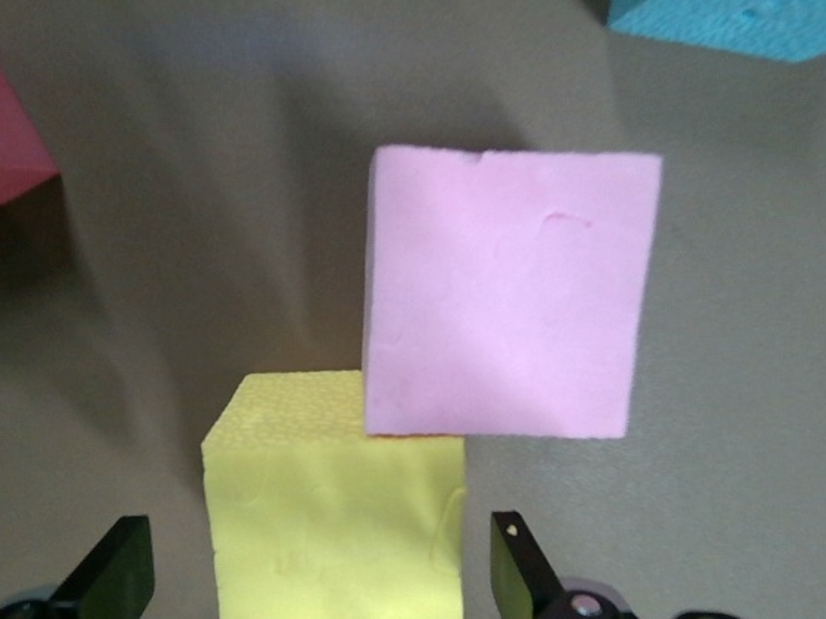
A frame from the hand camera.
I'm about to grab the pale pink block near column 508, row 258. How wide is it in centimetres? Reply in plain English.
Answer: In reality, the pale pink block near column 508, row 258 is 5.9 centimetres wide.
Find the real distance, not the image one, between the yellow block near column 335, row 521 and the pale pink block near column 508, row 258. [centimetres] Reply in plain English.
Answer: Between the yellow block near column 335, row 521 and the pale pink block near column 508, row 258, the distance is 7.1 centimetres.
